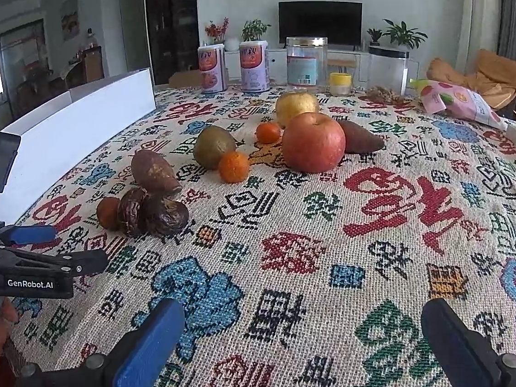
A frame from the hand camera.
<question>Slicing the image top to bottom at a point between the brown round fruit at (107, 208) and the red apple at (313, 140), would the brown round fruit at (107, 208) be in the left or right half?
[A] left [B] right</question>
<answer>[A]</answer>
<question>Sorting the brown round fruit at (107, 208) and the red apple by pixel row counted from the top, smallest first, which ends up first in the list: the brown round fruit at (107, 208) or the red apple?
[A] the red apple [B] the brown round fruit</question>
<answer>[A]</answer>
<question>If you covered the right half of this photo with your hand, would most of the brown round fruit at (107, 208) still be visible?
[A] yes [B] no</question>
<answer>[A]</answer>
